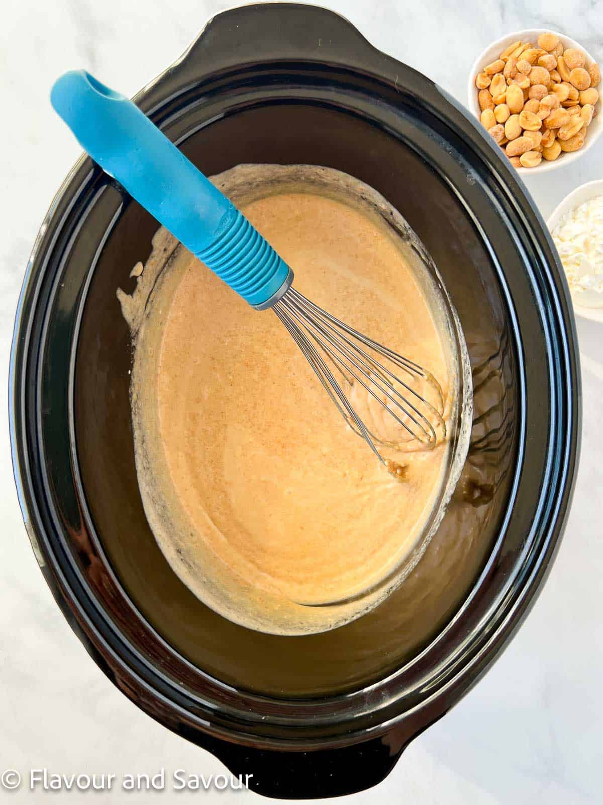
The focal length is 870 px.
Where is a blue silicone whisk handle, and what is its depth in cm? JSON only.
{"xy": [169, 186], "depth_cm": 32.8}
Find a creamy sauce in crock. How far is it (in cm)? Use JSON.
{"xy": [279, 420], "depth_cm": 50.5}
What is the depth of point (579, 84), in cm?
49.2
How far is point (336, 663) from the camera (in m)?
0.45
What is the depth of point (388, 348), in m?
0.50
